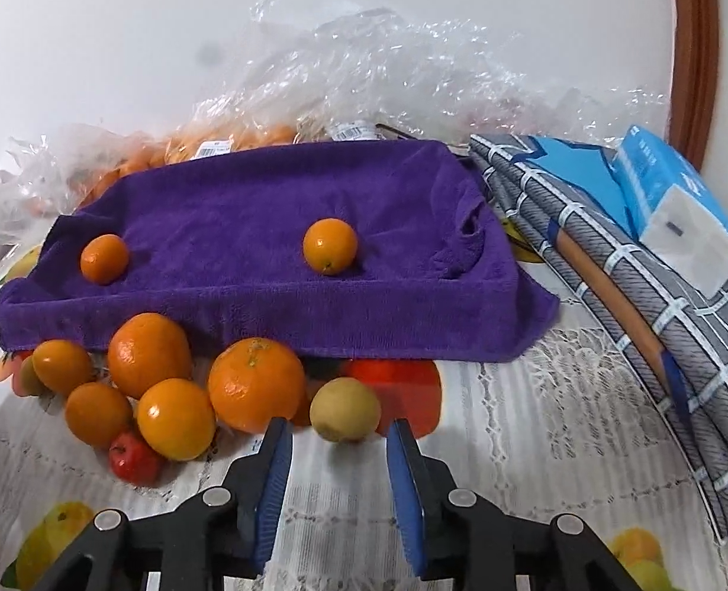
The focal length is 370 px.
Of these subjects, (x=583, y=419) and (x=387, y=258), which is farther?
(x=387, y=258)

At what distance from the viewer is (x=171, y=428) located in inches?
4.78

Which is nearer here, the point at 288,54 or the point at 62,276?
the point at 62,276

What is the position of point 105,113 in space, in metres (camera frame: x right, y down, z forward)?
(-0.388, -0.299, 0.407)

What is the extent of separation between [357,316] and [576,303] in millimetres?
140

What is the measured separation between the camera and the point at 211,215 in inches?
11.32

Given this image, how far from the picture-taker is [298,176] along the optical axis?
0.32 metres

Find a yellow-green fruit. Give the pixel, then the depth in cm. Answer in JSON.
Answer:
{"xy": [345, 410], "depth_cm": 13.2}

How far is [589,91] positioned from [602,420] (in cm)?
45.2

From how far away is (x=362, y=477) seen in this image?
0.427 ft

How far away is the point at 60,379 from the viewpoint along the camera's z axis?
0.14 m

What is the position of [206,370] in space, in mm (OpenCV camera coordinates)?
(-81, 37, 171)

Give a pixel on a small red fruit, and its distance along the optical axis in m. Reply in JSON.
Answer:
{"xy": [134, 456], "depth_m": 0.116}

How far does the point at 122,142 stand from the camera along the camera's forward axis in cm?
35.7

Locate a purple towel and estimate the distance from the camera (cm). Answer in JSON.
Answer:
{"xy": [273, 230], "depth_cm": 25.9}

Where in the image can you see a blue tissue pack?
[676,212]

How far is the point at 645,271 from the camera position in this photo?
14.8 cm

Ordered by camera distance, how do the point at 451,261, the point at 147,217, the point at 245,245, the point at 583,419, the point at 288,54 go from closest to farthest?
the point at 583,419
the point at 451,261
the point at 245,245
the point at 147,217
the point at 288,54

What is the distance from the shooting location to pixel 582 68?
1.173 feet

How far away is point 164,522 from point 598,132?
0.52 metres

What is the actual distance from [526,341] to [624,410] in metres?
0.07
